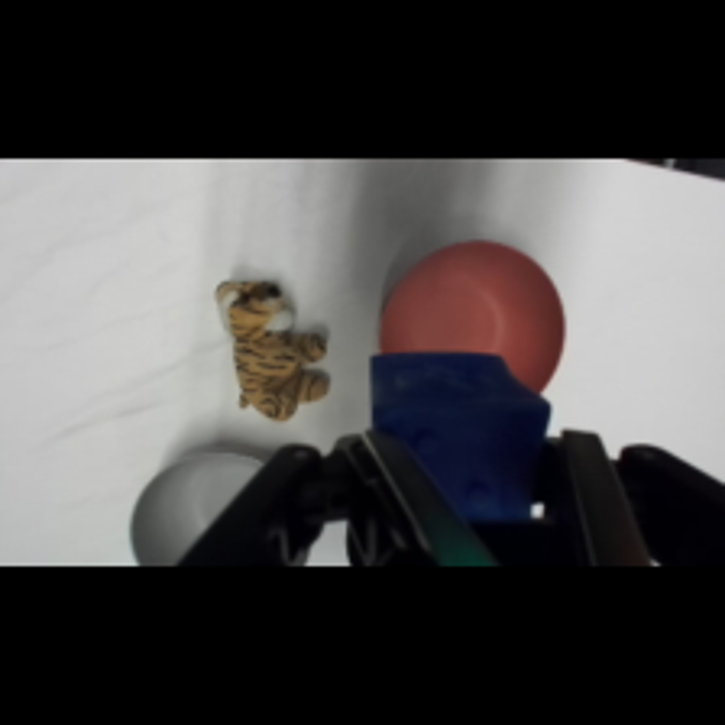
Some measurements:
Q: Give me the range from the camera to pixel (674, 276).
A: Roughly 43.3 cm from the viewpoint.
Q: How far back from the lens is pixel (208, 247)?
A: 39.5 cm.
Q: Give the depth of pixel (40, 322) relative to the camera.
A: I'd estimate 39.8 cm.
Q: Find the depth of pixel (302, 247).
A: 40.1 cm, roughly.
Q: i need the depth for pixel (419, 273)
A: Looks like 37.7 cm.
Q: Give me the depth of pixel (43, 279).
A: The depth is 39.1 cm.
